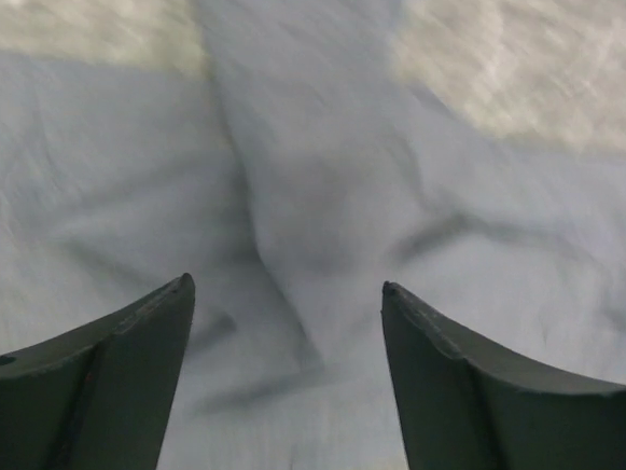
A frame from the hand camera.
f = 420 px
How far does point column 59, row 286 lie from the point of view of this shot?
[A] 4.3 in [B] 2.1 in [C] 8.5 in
[C] 8.5 in

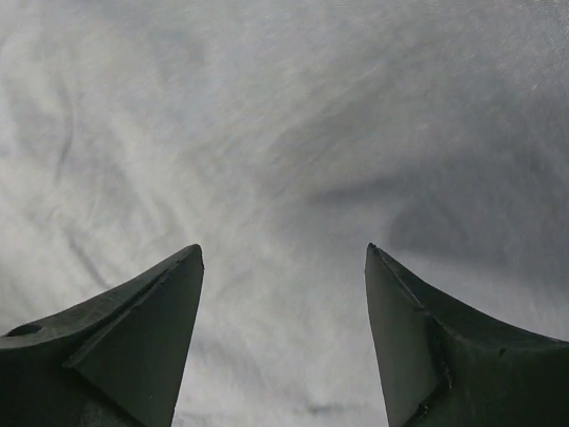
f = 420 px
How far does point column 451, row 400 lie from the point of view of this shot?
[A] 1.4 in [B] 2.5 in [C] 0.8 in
[B] 2.5 in

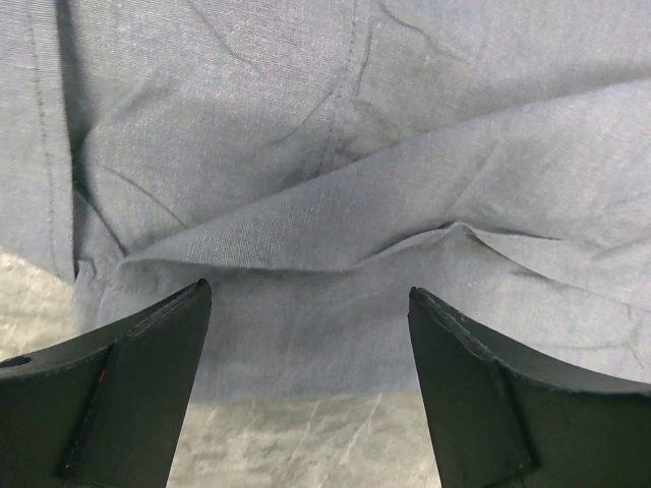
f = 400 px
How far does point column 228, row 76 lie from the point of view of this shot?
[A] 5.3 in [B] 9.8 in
[A] 5.3 in

